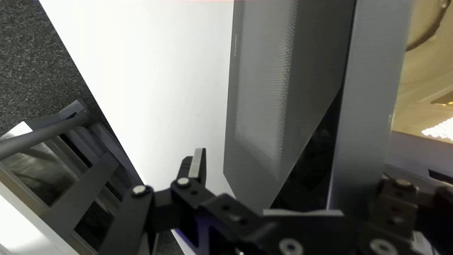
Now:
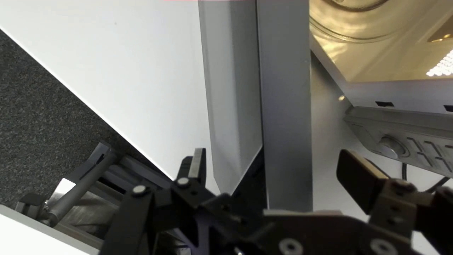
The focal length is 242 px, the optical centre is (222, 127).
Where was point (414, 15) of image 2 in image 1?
[424, 76]
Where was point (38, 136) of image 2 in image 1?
[15, 72]
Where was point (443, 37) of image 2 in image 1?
[447, 103]
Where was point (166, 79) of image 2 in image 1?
[159, 48]
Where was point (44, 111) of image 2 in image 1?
[31, 48]
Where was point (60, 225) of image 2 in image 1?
[1, 168]
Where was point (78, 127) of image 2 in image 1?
[60, 77]
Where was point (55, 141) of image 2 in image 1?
[31, 82]
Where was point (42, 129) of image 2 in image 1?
[22, 65]
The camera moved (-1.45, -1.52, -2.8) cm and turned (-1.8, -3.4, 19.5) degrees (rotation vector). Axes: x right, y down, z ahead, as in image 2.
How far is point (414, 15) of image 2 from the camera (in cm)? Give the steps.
Same point in image 1: (424, 76)
Lens distortion: small
Corrected for the turn = (424, 76) rotated by (1.8, 3.4, -19.5) degrees = (420, -6)
Disparity in y = -6 - 15 = -21 px
Pixels from centre = -6 - 127 = -133 px
Depth = (focal length · move down - pixels from centre · move ahead) / disparity = (242 · (-1.52) - (-133) · (-2.8)) / (-21) = (-367.84 - 372.4) / (-21) = -740.24 / (-21) = 35.2 cm
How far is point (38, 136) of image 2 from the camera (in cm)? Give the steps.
Same point in image 1: (15, 72)
Lens distortion: small
Corrected for the turn = (15, 72) rotated by (1.8, 3.4, -19.5) degrees = (31, 134)
Disparity in x = 31 - 38 = -7 px, too small to triangulate
Depth ≈ 118.6 cm
